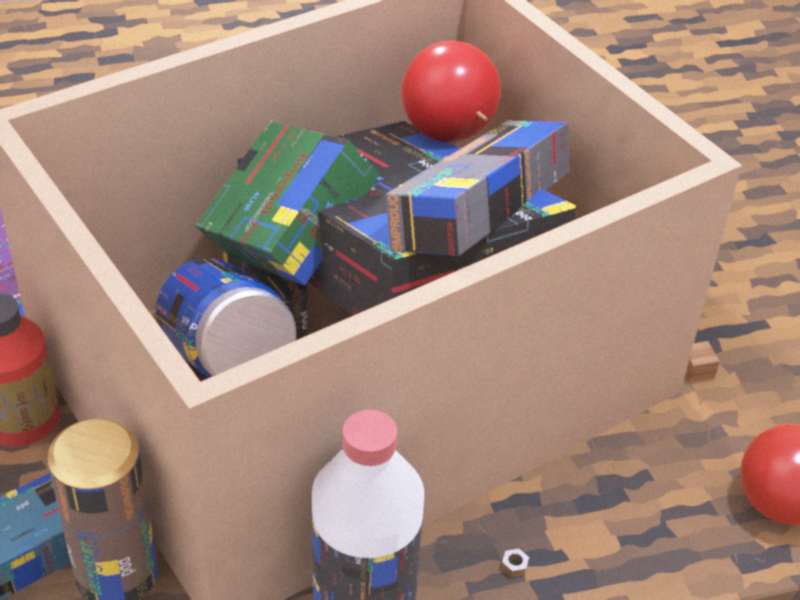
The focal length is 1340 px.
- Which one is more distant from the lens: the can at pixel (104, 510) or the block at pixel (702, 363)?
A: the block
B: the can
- A
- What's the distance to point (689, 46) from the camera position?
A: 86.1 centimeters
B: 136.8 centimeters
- B
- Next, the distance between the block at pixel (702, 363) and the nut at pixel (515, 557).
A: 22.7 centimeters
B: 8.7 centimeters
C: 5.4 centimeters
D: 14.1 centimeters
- A
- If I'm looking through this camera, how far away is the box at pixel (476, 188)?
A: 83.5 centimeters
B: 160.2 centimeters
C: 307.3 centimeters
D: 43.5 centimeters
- A
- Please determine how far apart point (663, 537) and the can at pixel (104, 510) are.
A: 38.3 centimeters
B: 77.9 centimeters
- A
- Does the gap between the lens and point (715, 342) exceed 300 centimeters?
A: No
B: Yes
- A
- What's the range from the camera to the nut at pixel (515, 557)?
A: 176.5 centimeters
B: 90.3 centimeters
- B
